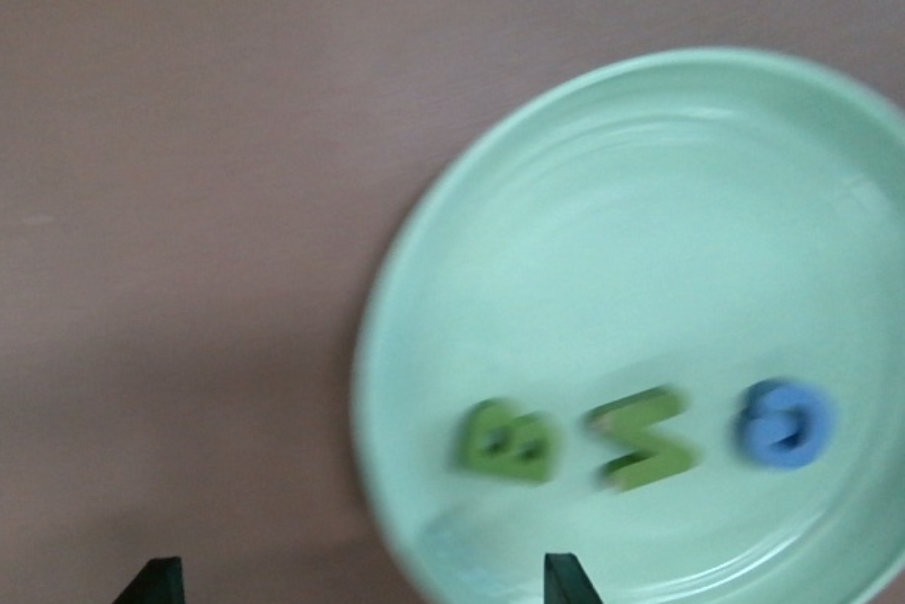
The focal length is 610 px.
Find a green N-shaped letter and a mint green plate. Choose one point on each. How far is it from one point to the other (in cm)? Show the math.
Green N-shaped letter: pixel (658, 458), depth ≈ 20.4 cm
Mint green plate: pixel (681, 221), depth ≈ 19.6 cm
Difference across the image ≈ 7.8 cm
Depth difference = 20.4 - 19.6 = 0.8 cm
Distance = √(difference across the image² + depth difference²) = √(7.8² + 0.8²) = 7.8 cm
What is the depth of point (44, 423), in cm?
19.6
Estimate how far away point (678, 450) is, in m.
0.20
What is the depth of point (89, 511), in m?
0.20
